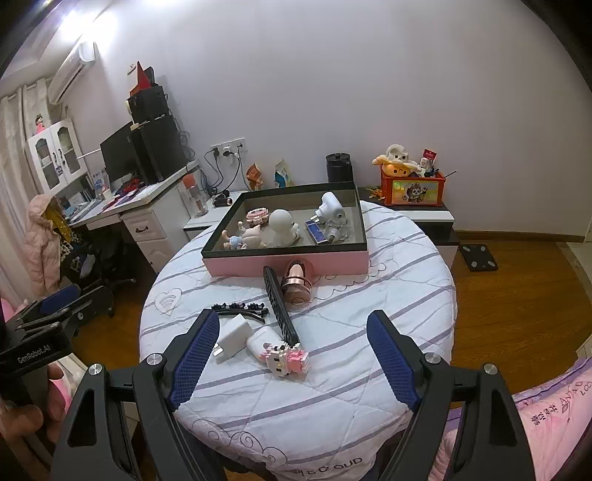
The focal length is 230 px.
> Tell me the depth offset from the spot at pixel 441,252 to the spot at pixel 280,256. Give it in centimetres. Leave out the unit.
-66.3
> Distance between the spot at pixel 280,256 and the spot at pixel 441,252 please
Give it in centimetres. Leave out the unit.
104.4
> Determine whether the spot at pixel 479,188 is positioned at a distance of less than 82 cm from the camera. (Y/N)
N.
